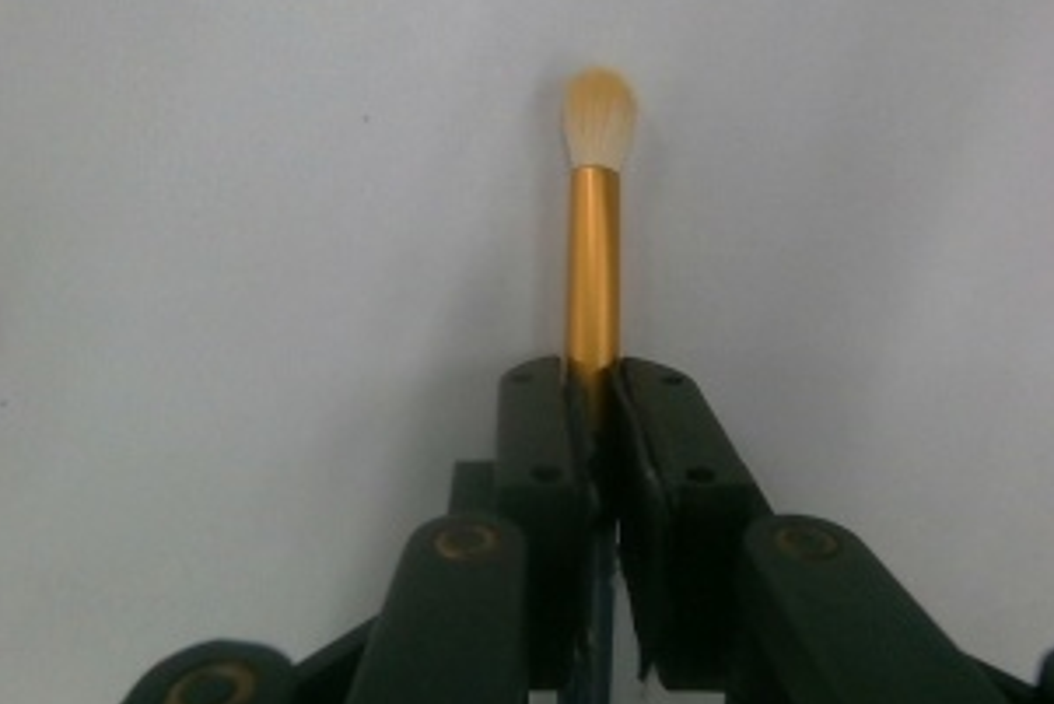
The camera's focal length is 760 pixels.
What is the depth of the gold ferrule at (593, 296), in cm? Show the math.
Real size ≈ 3.3 cm
Opposite edges: (593, 166), (593, 422)
Apparent size = 422 - 166 = 256 px
Distance = focal length * real size / apparent size = 760 * 3.3 / 256 = 9.8 cm
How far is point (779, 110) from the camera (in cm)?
11.0
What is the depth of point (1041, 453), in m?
0.12
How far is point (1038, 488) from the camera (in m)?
0.12
